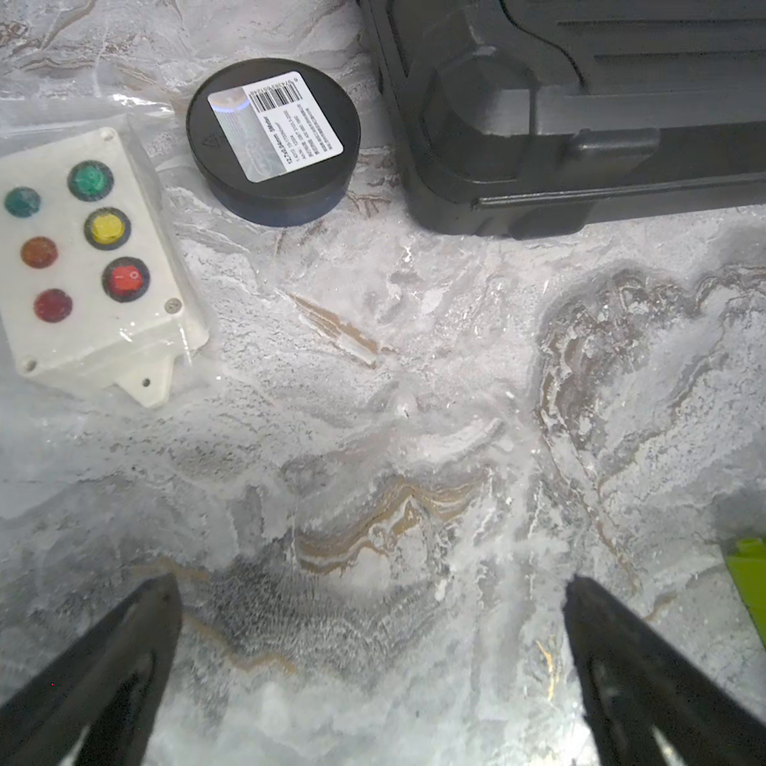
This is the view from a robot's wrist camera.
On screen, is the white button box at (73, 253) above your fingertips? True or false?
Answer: True.
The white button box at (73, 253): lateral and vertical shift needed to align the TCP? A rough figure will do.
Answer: 109mm left, 51mm up.
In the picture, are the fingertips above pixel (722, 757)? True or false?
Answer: True.
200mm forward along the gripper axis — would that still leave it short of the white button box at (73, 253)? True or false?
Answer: False.
